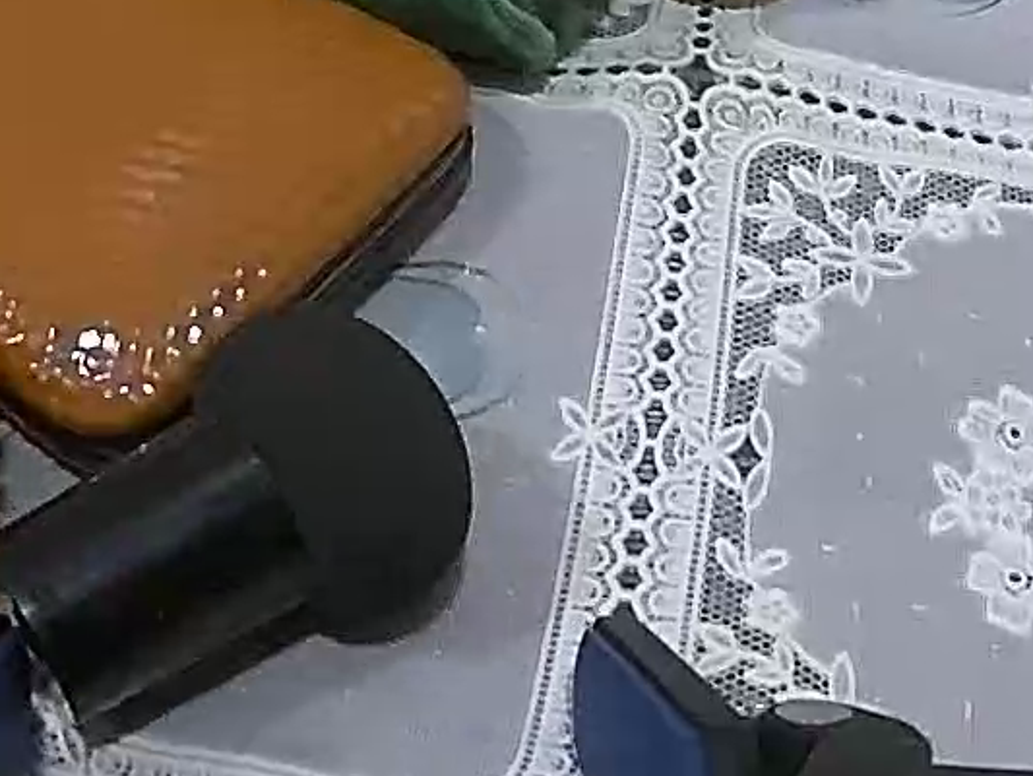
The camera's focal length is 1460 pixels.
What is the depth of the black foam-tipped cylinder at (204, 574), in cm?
16.0
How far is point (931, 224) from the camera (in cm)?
20.2
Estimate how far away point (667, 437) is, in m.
0.186
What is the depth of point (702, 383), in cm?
19.1
